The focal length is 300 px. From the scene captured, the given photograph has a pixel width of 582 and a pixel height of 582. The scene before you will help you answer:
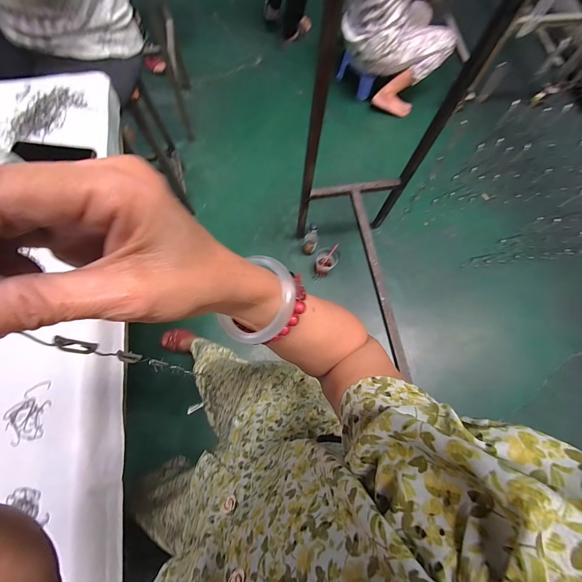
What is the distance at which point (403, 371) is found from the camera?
93.8 cm

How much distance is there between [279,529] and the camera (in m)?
0.228

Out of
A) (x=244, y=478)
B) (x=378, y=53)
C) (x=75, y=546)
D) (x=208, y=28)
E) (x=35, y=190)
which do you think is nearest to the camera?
(x=35, y=190)

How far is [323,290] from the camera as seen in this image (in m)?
1.435

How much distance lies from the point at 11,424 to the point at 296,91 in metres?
1.850

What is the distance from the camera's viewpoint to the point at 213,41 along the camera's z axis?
1.962 metres

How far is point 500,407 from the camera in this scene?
51.23 inches

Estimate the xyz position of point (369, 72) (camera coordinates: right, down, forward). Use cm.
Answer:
(38.4, -107.5, 149.5)

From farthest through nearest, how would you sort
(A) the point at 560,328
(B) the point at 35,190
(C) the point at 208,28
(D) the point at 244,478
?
(C) the point at 208,28, (A) the point at 560,328, (D) the point at 244,478, (B) the point at 35,190

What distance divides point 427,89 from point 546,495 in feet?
6.103

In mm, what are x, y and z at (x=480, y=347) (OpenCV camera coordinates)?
(810, 243, 1308)

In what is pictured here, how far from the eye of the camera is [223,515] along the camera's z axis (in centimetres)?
30.3

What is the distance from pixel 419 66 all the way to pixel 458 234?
2.749ft

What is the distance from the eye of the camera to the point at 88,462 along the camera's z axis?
1.397 feet

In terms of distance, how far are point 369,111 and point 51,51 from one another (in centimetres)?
144.4

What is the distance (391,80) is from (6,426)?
188.7 centimetres

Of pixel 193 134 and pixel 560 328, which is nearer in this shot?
pixel 560 328

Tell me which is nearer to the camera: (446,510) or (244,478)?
(446,510)

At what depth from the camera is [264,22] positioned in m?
1.914

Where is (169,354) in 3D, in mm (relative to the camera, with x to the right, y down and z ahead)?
(-506, 266, 1218)

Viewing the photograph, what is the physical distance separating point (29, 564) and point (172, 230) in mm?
264

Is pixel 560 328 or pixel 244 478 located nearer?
pixel 244 478

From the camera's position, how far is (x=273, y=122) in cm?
163.4
